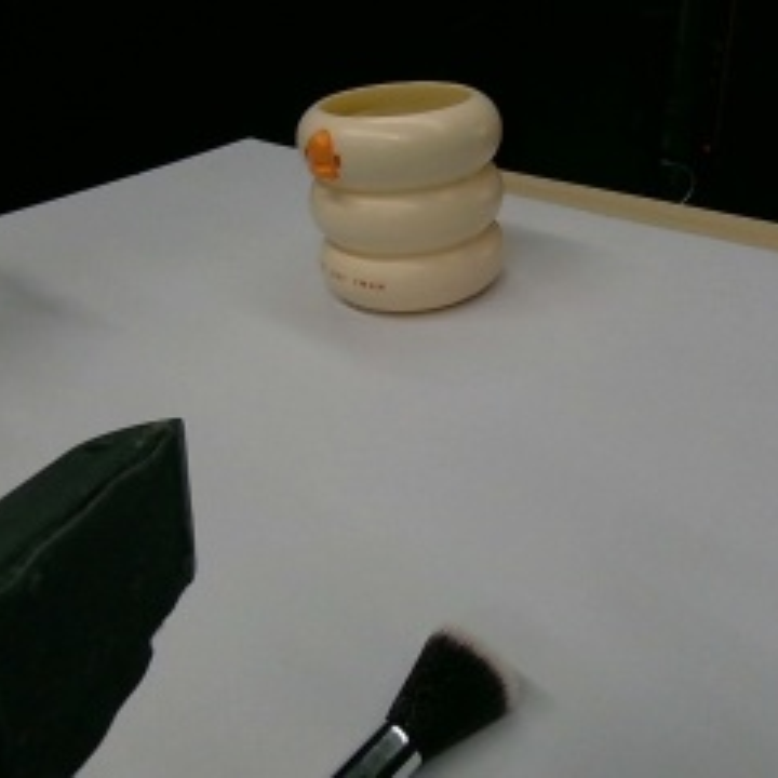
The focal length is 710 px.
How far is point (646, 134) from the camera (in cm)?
167.7
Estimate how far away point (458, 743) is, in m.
0.18
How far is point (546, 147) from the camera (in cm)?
157.0
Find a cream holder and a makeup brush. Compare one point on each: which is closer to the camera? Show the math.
Cream holder: at (400, 141), depth: about 31.7 cm
Makeup brush: at (455, 695), depth: about 17.9 cm
Compare the depths: 17.9 < 31.7
Answer: makeup brush
